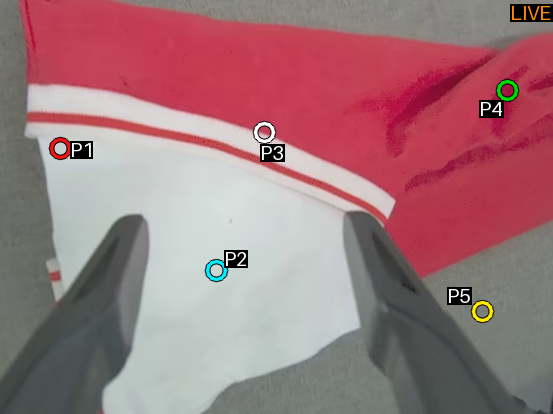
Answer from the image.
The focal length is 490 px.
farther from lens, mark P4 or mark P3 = mark P4
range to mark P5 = 11.9 inches
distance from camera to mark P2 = 7.8 inches
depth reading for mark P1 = 6.7 inches
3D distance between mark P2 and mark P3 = 2.4 inches
